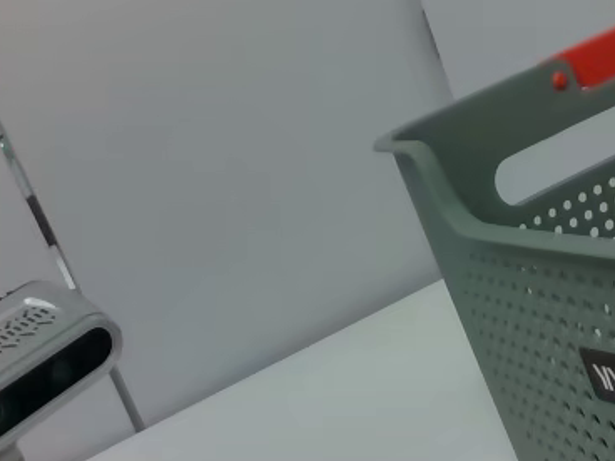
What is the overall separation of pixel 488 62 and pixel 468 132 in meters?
0.354

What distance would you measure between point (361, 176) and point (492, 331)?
462mm

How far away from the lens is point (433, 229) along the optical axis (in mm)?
453

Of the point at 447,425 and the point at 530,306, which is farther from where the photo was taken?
the point at 447,425

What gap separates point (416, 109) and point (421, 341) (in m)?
0.233

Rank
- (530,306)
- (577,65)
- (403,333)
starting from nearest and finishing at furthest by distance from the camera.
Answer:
(530,306) → (577,65) → (403,333)

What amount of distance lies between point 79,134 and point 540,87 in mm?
419

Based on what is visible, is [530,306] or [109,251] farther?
[109,251]

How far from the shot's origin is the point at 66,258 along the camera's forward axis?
0.826m

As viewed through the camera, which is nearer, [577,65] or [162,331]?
[577,65]

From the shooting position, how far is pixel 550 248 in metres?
0.346

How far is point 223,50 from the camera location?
33.23 inches

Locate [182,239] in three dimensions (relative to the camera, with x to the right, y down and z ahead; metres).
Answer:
(-0.105, 0.008, 0.853)

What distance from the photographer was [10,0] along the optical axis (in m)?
0.790

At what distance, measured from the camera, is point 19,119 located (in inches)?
31.62

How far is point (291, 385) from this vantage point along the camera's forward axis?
0.798 meters

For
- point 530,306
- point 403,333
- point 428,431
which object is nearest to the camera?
point 530,306

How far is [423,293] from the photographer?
2.891ft

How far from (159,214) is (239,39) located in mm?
161

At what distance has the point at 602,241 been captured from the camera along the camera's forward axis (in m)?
0.326

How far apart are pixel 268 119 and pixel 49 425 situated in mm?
312

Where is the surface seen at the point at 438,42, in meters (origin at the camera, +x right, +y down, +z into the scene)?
(0.116, -0.166, 0.893)

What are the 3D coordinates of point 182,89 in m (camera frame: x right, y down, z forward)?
(-0.102, -0.116, 0.838)
